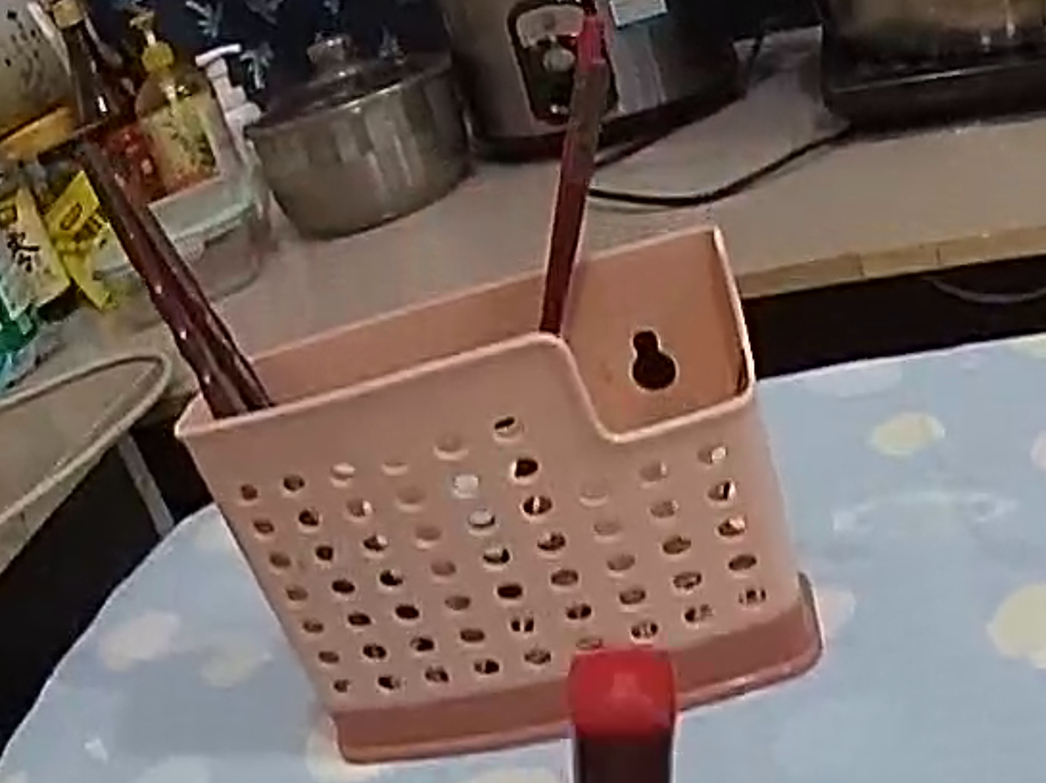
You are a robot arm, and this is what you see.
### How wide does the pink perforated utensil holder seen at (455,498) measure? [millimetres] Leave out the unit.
180

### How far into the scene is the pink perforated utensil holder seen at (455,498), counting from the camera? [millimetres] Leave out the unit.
374

